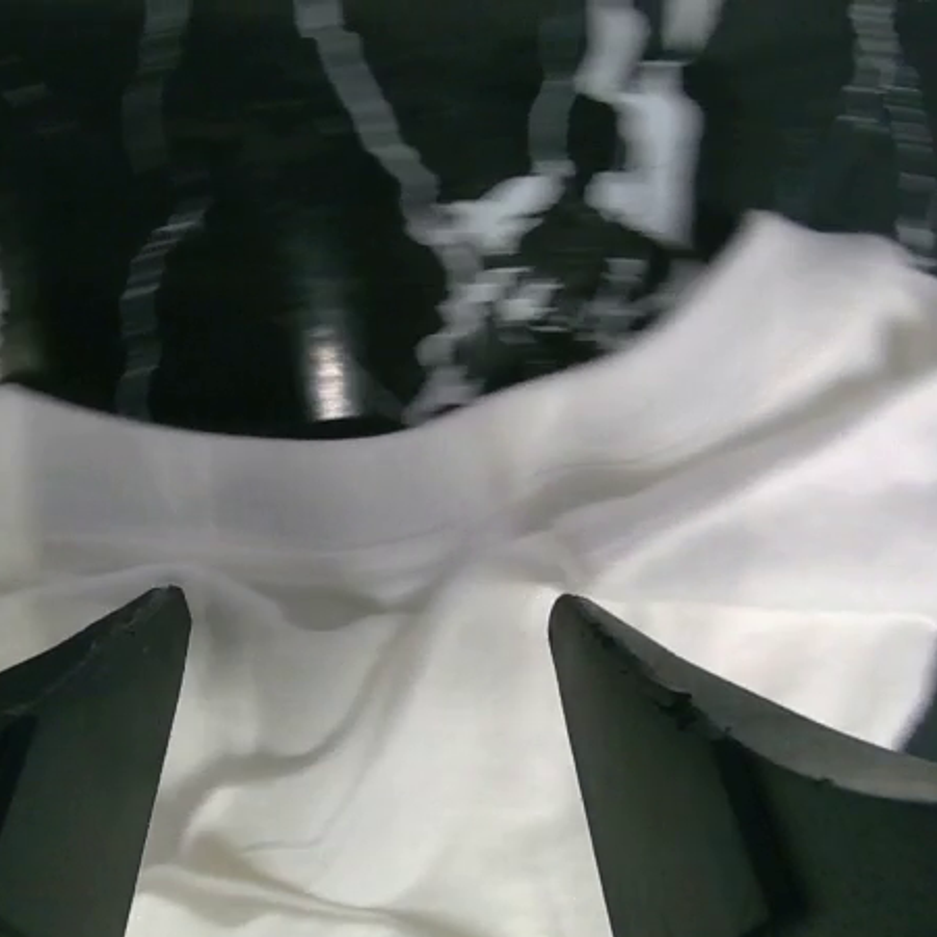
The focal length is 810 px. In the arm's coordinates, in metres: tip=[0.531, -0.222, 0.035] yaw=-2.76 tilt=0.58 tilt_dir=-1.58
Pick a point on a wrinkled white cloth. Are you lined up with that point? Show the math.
Wrinkled white cloth: pixel (397, 624)
Spot straight below the gripper: (358, 590)
Offset right in the image ≈ 0.008 m
Offset up in the image ≈ -0.007 m
Image right, in the arm's axes = (cos(yaw), sin(yaw)) = (cos(-2.76), sin(-2.76)) = (-0.928, -0.372)
Image up, in the arm's axes = (-sin(yaw), cos(yaw)) = (0.372, -0.928)
Move = offset right · image right + offset up · image up = 0.008 · (-0.928, -0.372) + (-0.007) · (0.372, -0.928) = (-0.010, 0.004) m
New position = tip + move = (0.531, -0.222) + (-0.010, 0.004) = (0.521, -0.218) m
Distance to move = √((-0.010)² + 0.004²) = 0.011 m
Lined up (within 0.02 m)? 0.011 < 0.02, so yes
